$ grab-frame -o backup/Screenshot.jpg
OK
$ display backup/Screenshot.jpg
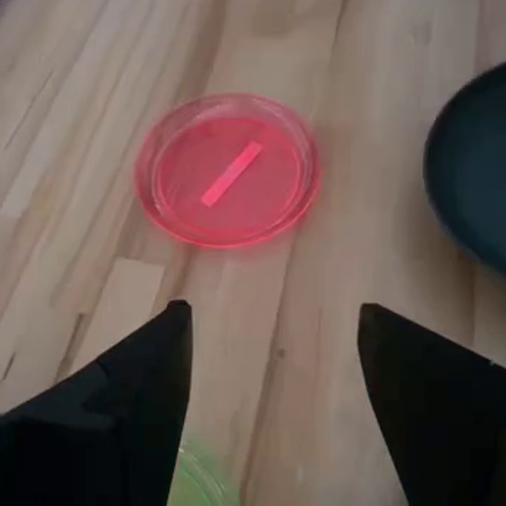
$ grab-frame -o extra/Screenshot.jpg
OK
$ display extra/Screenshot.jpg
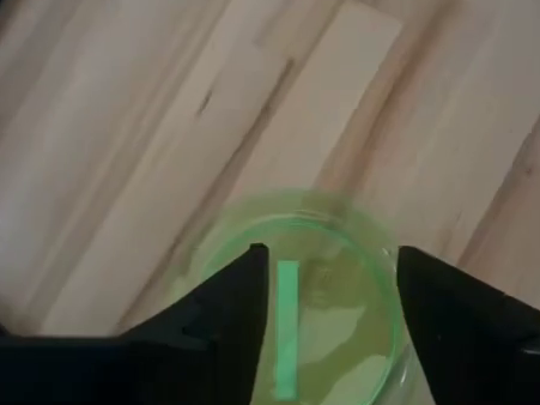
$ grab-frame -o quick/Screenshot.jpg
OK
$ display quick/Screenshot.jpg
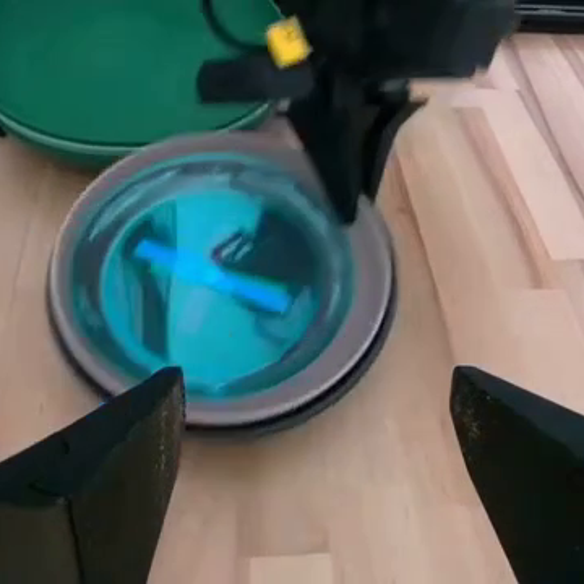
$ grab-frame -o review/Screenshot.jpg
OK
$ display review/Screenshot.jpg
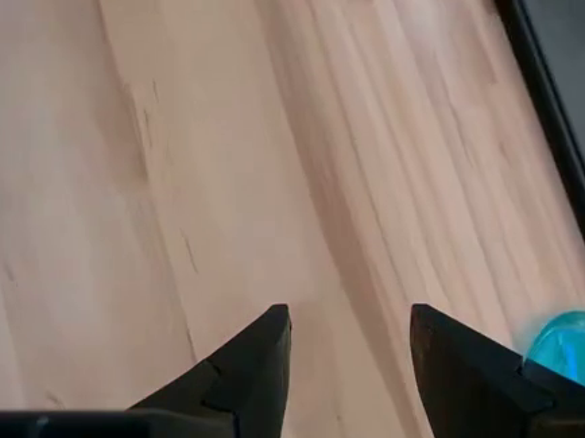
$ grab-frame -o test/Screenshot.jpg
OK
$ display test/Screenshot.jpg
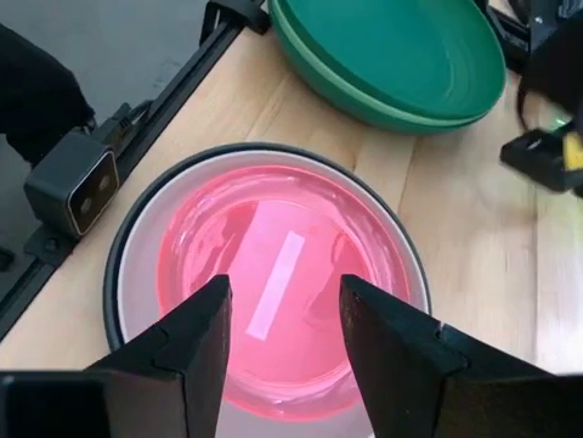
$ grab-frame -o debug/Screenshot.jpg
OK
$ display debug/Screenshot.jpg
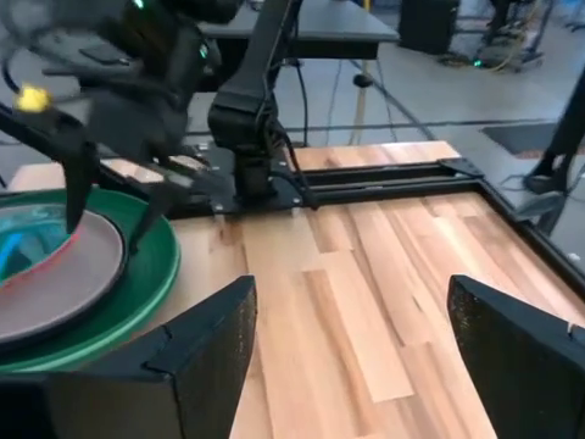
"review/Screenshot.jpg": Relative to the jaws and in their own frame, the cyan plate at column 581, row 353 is 240 mm to the right, 183 mm down and 249 mm forward.
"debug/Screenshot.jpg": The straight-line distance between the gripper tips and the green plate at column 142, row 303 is 329 mm.
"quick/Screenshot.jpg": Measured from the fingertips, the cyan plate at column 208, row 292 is 194 mm away.
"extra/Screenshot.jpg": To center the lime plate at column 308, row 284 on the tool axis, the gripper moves 8 mm to the left and 65 mm down.
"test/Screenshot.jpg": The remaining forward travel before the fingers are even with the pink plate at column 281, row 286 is 125 mm.
